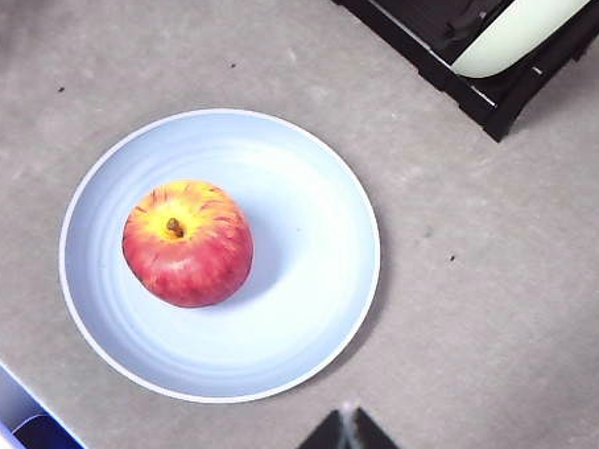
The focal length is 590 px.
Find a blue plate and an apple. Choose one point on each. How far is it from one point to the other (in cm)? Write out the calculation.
Blue plate: at (301, 272), depth ≈ 40.5 cm
Apple: at (188, 241), depth ≈ 32.9 cm
Offset across the image ≈ 5.8 cm
Depth offset = 40.5 − 32.9 = 7.6 cm
Straight-line distance = √(offset across the image² + depth offset²) = √(5.8² + 7.6²) = 9.6 cm
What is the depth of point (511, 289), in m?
0.422
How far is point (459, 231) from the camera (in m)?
0.430
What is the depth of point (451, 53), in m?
0.439
